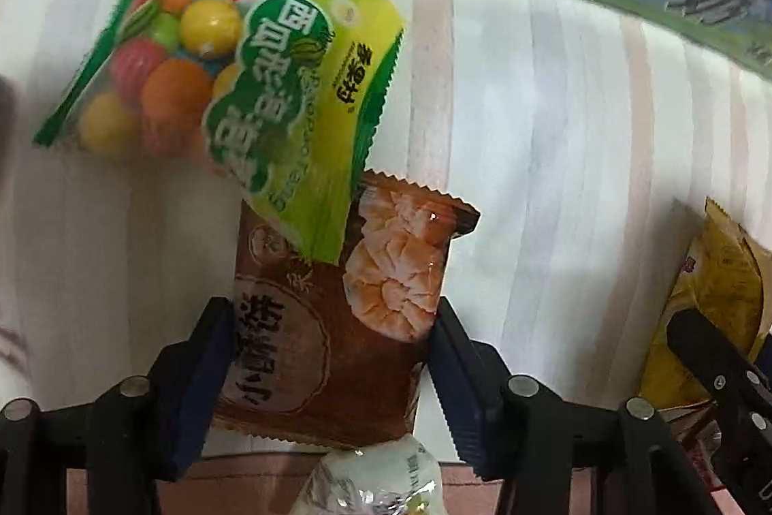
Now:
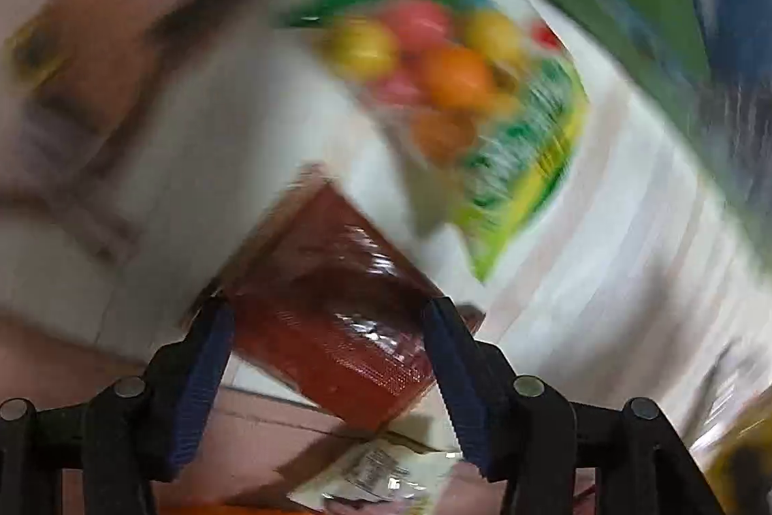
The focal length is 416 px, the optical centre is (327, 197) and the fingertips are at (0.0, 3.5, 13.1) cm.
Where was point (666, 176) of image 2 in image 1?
[559, 38]
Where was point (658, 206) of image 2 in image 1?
[564, 76]
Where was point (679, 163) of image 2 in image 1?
[572, 14]
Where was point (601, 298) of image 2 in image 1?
[539, 218]
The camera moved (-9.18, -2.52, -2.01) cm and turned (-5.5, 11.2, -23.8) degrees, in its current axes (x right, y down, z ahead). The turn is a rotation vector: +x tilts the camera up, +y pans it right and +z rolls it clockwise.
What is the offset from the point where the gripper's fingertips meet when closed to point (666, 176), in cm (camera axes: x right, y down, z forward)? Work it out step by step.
In image 1: (559, 38)
Lens distortion: too large to triangulate
Estimated depth ≈ 15.8 cm
Right of the camera ≈ 17.1 cm
Down from the camera ≈ -1.1 cm
Offset = (right, down, depth) - fingertips = (17.1, -1.1, 15.8) - (0.0, 3.5, 13.1) = (17.1, -4.6, 2.7) cm
Between the fingers? no
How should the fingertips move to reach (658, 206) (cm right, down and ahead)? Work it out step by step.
In image 1: (564, 76)
Lens distortion: too large to triangulate
Estimated depth ≈ 15.9 cm
Right of the camera ≈ 16.5 cm
Down from the camera ≈ 0.4 cm
Offset = (right, down, depth) - fingertips = (16.5, 0.4, 15.9) - (0.0, 3.5, 13.1) = (16.5, -3.1, 2.8) cm
Between the fingers? no
